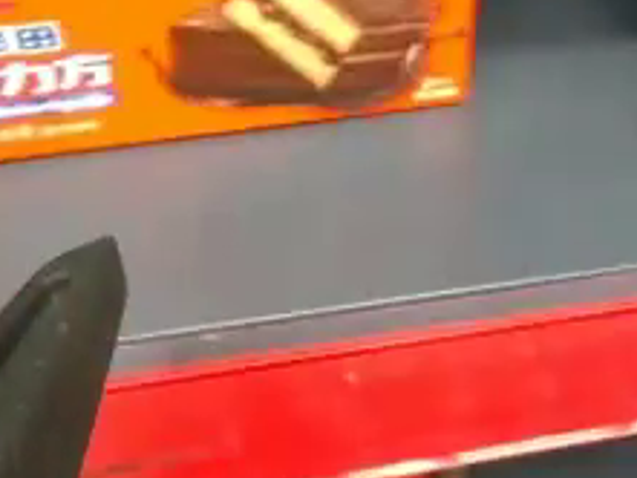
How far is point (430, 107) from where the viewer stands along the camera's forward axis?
0.326m

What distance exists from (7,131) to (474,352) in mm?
157

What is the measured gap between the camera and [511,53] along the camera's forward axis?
35.3 cm

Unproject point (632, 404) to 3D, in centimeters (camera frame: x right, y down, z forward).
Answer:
(9.3, 4.9, 26.8)

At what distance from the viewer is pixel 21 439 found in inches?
3.67

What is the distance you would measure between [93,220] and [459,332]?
113mm

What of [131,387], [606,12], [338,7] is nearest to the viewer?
[131,387]

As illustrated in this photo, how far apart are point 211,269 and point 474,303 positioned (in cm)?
7.4

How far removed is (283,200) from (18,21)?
0.089 meters

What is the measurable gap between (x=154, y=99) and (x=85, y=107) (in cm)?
2.1

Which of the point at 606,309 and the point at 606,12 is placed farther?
the point at 606,12

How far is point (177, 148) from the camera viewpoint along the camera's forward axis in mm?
312

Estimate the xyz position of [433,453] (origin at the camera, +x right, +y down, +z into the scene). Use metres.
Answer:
(0.033, 0.061, 0.264)

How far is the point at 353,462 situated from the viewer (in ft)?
0.856

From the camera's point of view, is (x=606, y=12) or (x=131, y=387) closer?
(x=131, y=387)

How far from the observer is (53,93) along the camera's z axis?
296 mm

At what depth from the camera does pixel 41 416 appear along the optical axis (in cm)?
9.8

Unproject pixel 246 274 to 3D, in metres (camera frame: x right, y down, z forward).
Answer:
(-0.019, 0.011, 0.266)

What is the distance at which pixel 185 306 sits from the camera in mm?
258

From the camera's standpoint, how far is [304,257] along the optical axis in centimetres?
27.1

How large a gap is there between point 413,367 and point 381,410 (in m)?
0.015

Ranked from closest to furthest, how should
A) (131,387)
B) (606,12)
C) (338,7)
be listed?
1. (131,387)
2. (338,7)
3. (606,12)
